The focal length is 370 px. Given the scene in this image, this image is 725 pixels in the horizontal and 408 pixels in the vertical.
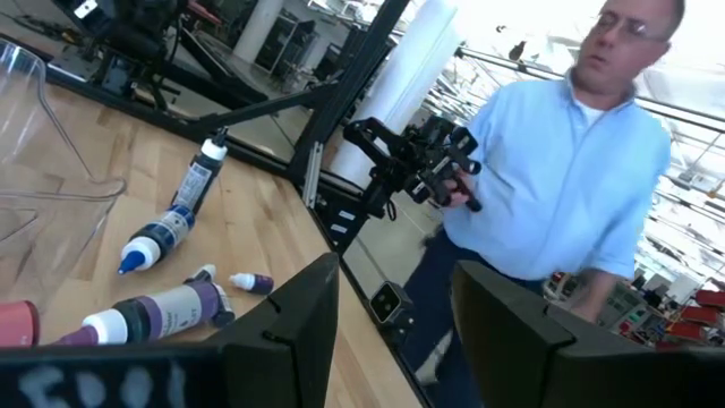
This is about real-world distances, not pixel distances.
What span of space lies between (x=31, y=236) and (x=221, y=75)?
840mm

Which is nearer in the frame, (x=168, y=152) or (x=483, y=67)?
(x=168, y=152)

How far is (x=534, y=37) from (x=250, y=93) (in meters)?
3.571

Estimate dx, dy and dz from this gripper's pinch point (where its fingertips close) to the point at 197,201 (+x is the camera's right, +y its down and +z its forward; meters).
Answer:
(-0.199, -0.026, 0.301)

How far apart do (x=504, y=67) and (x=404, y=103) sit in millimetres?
1331

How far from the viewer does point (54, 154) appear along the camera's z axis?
0.362 m

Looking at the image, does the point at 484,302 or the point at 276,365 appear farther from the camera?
the point at 484,302

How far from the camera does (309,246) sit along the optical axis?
1.990 ft

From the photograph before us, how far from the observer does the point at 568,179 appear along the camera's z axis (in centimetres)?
75.2

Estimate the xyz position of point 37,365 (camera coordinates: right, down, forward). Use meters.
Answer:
(-0.031, 0.015, 0.034)

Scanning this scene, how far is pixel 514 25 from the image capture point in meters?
3.696

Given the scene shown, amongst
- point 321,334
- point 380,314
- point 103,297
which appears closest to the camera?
point 321,334

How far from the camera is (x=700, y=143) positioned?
3.117m

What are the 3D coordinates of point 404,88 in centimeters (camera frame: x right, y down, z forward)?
(34.8, -105.1, 325.4)

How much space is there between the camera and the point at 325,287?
0.269 feet

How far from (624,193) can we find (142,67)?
0.921 m

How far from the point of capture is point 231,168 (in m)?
0.692

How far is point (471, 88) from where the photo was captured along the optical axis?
13.231 ft

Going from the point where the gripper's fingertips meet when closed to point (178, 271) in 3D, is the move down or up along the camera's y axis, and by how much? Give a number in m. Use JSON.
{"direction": "down", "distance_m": 0.048}

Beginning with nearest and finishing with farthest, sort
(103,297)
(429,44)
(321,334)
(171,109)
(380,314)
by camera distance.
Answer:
(321,334), (103,297), (380,314), (171,109), (429,44)

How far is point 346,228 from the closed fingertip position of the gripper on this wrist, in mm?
880

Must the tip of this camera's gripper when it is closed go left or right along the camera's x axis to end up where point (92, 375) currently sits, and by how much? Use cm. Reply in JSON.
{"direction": "left", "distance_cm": 3.6}

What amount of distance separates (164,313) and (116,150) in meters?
0.348

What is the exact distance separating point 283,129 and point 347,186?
21.7cm

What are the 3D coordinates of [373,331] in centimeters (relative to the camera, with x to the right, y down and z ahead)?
(1.0, 16.8, 49.5)

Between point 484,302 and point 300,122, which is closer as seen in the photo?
point 484,302

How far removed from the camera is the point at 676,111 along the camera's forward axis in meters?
3.103
